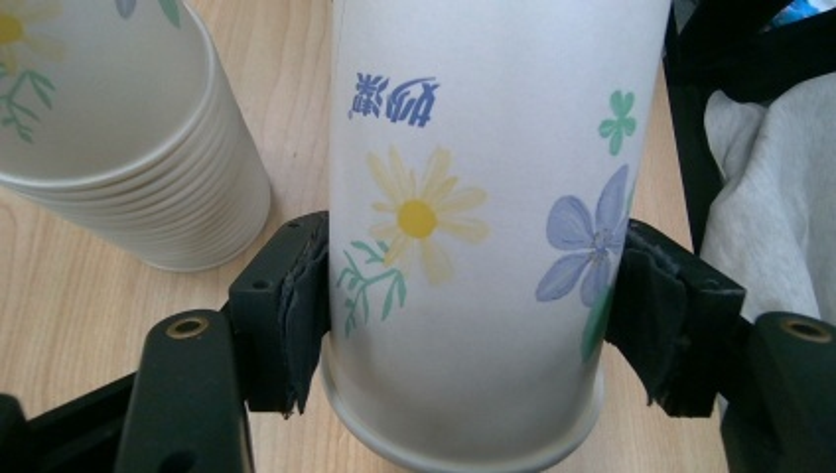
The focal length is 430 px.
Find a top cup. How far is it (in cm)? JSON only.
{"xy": [105, 62], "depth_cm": 9.0}
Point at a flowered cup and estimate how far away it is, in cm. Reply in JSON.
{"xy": [495, 93], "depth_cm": 5.7}
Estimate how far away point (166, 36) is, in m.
0.102
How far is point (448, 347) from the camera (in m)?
0.073
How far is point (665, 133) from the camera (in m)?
0.261
